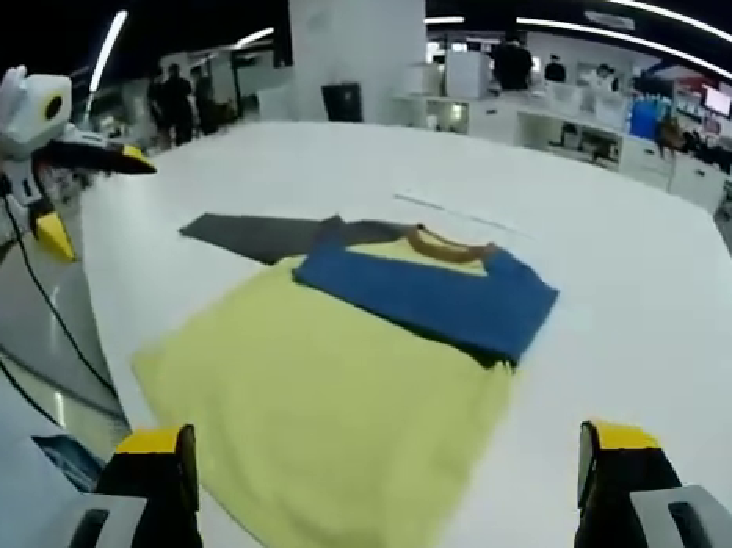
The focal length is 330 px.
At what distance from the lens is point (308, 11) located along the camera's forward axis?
2587mm

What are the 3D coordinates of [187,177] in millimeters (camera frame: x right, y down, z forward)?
(-599, -322, 961)

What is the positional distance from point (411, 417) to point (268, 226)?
429 mm

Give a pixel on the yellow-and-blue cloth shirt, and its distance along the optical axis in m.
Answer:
(345, 376), 0.290 m

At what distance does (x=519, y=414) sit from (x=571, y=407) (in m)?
0.05

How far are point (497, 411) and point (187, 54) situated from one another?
17.990 ft

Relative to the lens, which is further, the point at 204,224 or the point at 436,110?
the point at 436,110

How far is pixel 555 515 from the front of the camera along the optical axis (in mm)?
160

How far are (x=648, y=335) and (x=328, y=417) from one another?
1.199 feet

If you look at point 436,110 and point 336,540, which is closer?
point 336,540

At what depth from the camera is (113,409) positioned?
27.1cm

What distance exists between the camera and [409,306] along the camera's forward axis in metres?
0.36

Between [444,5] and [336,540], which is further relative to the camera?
[444,5]

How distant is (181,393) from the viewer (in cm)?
27.9

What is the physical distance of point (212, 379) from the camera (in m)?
0.29

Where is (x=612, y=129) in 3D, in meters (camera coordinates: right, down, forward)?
(1.585, -0.970, 1.571)

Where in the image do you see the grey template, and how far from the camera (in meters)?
(248, 235), 0.546 meters

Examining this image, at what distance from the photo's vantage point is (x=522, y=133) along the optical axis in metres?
2.16

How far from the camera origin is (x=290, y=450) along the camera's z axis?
230 mm
